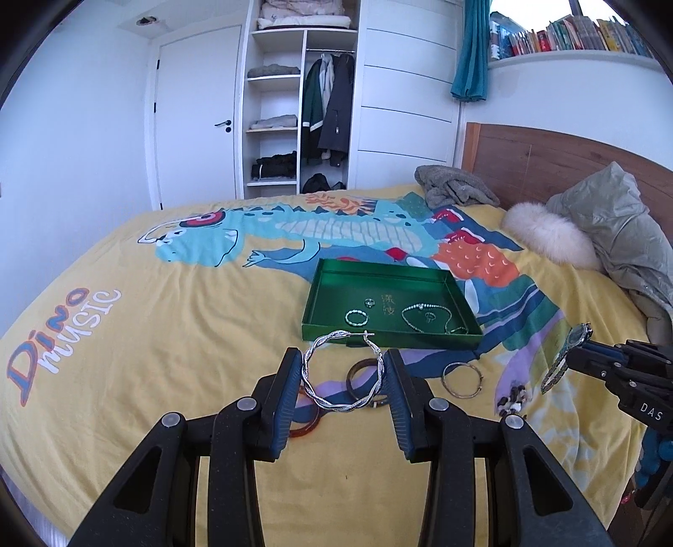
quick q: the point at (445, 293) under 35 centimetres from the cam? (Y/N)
N
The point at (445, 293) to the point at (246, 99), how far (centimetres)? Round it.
170 centimetres
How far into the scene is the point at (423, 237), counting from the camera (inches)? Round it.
31 inches
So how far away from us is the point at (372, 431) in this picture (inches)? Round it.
11 inches
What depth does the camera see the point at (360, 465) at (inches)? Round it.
10 inches
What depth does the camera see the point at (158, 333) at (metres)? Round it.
0.37 metres
